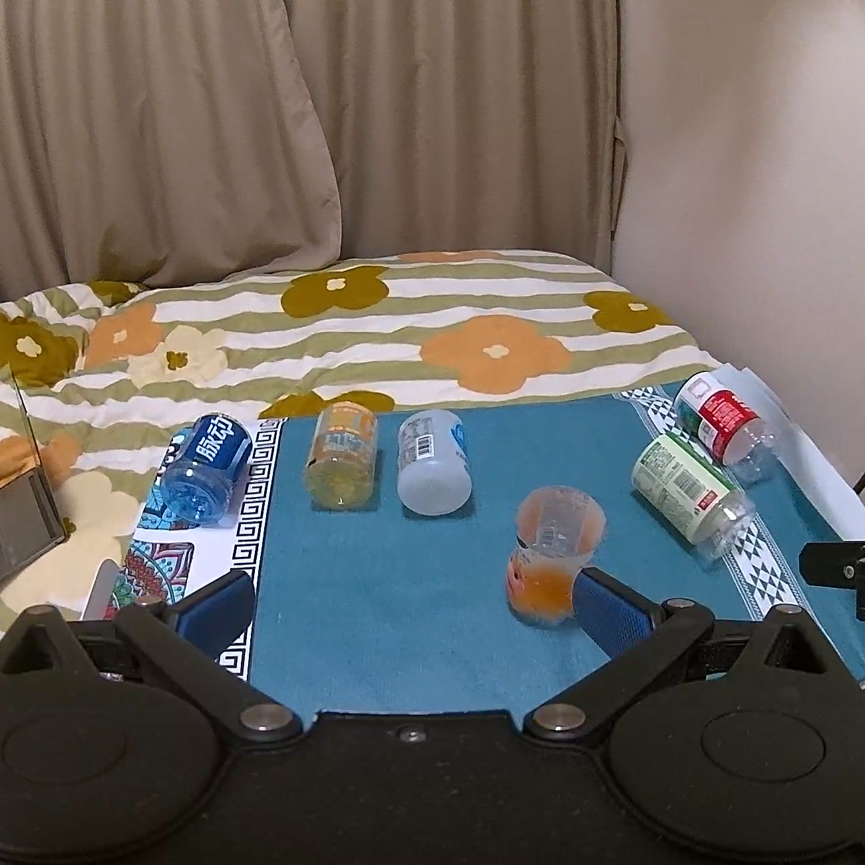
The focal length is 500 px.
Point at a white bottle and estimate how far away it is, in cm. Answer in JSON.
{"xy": [434, 462], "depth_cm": 38.1}
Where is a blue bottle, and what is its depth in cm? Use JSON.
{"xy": [203, 469], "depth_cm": 38.2}
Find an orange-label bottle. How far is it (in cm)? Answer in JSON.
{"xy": [342, 456], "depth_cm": 39.1}
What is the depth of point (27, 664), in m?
0.068
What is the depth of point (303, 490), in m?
0.440
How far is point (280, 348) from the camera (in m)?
0.999
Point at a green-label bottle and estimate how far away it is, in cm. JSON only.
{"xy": [686, 492], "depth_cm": 35.6}
